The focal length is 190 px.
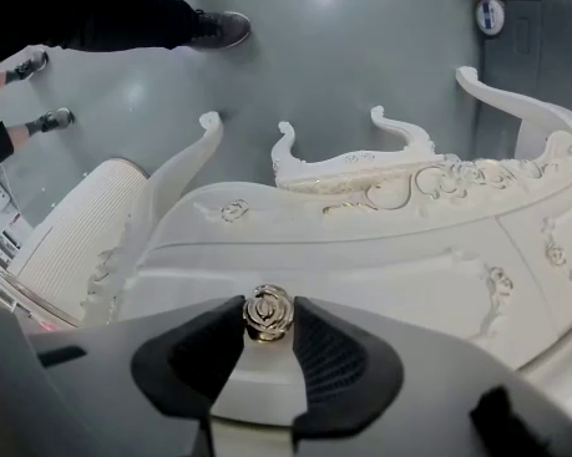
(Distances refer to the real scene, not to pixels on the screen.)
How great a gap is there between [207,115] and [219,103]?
62mm

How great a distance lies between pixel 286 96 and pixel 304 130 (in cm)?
14.2

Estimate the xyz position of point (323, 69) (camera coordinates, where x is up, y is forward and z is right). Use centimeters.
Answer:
(50.7, 47.8, 13.2)

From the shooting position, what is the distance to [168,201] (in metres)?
0.315

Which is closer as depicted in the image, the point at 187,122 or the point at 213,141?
the point at 213,141

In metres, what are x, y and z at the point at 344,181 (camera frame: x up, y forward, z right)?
(0.095, 0.372, 0.121)

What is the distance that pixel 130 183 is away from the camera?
658 millimetres

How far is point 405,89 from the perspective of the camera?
1.695ft

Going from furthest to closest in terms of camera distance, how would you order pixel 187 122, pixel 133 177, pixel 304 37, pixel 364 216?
pixel 133 177, pixel 187 122, pixel 304 37, pixel 364 216

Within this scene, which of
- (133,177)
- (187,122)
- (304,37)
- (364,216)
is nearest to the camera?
(364,216)

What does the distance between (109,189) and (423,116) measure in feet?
4.356

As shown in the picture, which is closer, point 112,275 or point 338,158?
point 112,275

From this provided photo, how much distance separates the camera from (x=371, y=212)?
0.167 meters

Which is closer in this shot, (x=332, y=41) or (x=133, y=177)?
(x=332, y=41)

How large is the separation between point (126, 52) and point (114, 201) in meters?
0.580

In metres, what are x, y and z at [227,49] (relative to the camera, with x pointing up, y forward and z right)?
(0.555, 0.413, -0.173)

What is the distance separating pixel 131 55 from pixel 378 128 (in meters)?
0.925

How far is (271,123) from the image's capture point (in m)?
0.617

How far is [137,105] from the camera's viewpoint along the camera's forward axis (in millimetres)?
505

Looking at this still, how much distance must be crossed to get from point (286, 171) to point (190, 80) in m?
0.496

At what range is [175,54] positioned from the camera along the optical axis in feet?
1.307

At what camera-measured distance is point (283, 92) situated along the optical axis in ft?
1.753

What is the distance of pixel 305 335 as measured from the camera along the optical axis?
102 mm
